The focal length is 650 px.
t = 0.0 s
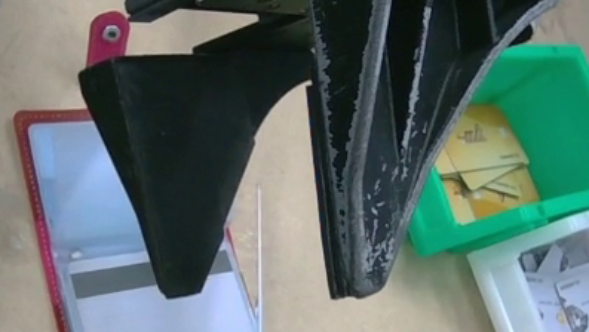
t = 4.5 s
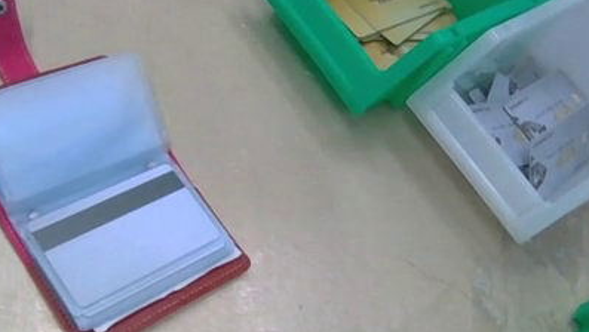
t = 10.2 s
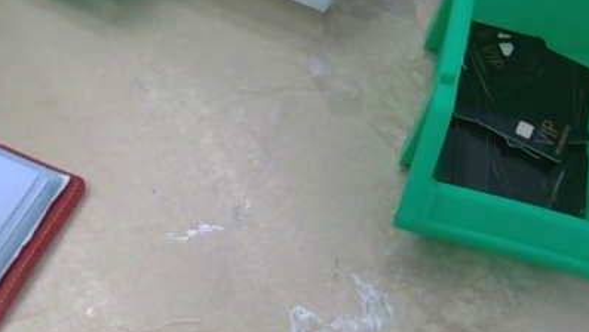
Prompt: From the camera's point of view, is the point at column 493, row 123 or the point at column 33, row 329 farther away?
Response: the point at column 493, row 123

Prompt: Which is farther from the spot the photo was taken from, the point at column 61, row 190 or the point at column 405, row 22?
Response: the point at column 405, row 22

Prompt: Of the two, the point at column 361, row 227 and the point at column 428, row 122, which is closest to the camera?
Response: the point at column 428, row 122

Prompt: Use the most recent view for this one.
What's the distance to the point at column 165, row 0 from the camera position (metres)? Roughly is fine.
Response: 0.43 m

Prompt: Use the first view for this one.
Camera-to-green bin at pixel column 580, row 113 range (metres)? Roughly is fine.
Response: 0.49 m

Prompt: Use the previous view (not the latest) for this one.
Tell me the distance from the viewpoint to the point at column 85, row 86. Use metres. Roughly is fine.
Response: 0.33 m

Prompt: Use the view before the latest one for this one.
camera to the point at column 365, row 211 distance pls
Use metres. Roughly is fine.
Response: 0.41 m

